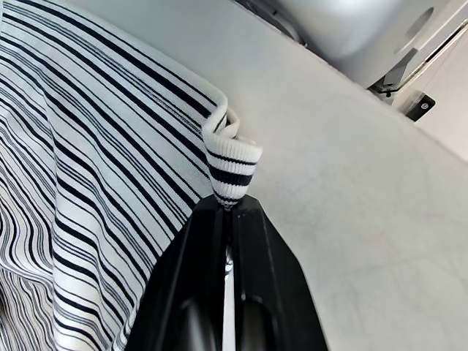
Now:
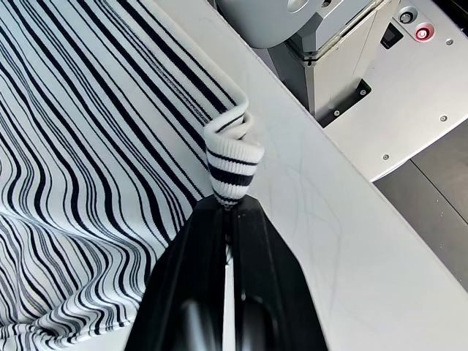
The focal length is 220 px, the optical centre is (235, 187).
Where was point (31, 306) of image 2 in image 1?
out of view
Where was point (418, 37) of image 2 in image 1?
out of view
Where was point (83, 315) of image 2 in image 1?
out of view
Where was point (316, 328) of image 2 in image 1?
on the gripper
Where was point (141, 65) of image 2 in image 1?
moved
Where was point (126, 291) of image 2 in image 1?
out of view
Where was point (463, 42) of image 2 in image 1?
out of view
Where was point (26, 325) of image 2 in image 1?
out of view
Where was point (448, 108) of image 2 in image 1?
out of view
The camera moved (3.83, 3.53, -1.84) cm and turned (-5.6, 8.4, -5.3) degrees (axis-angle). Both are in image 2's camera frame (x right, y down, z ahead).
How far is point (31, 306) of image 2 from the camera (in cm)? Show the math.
Match in image 1: out of view, so can't triangulate
Depth ≈ 16.1 cm
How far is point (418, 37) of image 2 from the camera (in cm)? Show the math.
Match in image 1: out of view, so can't triangulate
Depth ≈ 41.5 cm
